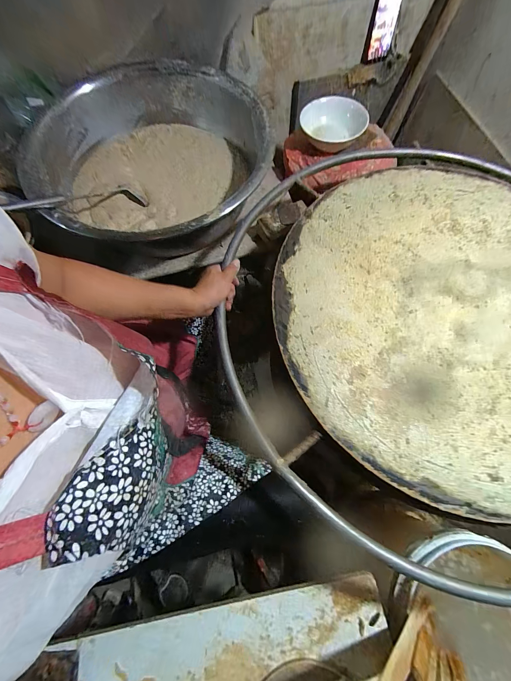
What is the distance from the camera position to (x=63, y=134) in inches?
31.05

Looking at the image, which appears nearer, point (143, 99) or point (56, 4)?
point (56, 4)

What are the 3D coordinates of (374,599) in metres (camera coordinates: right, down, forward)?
(0.204, 0.443, 0.475)

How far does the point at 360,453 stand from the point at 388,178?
0.54m

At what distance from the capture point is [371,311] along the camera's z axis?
1.534ft

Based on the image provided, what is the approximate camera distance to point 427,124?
3.159 feet

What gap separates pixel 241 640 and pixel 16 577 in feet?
1.59

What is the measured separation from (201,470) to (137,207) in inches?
27.20

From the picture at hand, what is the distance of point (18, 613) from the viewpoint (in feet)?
0.54

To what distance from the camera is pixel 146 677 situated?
1.459 feet

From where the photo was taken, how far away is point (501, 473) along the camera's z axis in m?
0.39

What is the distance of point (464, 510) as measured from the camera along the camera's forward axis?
14.71 inches

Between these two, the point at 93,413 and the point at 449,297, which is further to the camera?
the point at 449,297

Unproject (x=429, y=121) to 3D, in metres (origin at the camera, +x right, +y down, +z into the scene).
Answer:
(0.598, -0.755, 0.959)

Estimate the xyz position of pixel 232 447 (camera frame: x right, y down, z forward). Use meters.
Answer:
(-0.048, 0.219, 0.567)

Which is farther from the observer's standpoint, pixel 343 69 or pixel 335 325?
pixel 343 69

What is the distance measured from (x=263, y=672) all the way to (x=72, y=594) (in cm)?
45.9

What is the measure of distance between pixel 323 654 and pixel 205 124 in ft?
4.23

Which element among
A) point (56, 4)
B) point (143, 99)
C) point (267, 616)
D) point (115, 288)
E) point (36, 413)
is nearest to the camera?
point (36, 413)

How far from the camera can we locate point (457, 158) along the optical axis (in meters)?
0.64

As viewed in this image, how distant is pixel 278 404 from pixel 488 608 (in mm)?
780

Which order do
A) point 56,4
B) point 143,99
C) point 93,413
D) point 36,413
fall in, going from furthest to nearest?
point 143,99, point 56,4, point 93,413, point 36,413

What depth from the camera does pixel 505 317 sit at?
0.47 metres
